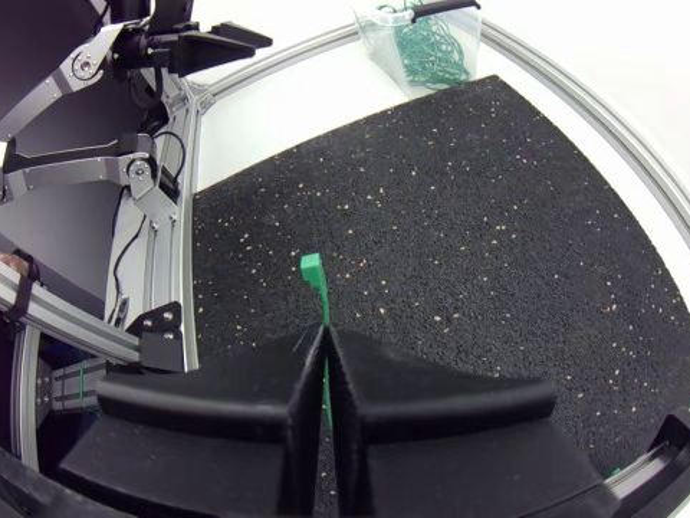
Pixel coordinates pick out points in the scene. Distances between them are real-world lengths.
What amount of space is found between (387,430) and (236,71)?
87.1 centimetres

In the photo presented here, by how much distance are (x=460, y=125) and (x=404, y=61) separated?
0.14 meters

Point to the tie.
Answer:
(311, 264)

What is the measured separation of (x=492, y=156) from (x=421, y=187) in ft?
0.38

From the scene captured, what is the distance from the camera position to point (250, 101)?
2.159 ft

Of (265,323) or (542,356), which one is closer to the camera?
(542,356)

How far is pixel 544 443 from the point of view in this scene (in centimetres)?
3.4

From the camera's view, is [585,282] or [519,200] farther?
[519,200]

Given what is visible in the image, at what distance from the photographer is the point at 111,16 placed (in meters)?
0.24

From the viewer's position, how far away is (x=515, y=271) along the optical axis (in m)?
0.32

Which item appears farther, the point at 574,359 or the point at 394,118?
the point at 394,118

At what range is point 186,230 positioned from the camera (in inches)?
18.72

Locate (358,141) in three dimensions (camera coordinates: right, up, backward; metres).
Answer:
(0.022, 0.178, -0.476)

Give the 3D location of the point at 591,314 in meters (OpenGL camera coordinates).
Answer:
(0.264, -0.062, -0.273)

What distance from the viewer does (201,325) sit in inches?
15.49

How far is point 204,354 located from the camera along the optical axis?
14.65 inches

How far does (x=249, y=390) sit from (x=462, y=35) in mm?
567

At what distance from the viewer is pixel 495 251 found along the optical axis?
1.112ft
